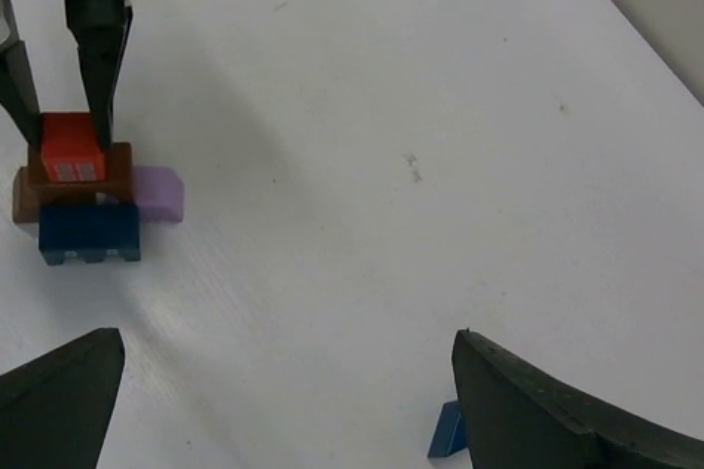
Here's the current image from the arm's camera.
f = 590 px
Gripper needs clearance from the purple block @ (161, 190). Right or left?
a) right
b) left
a) right
Pick left or right: where is the gripper relative to the blue block @ (91, 235) in the picture?
a) right
b) left
a) right
